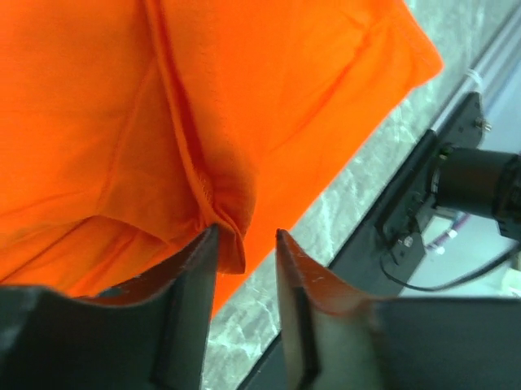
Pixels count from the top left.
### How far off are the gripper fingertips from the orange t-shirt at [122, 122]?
7.2cm.

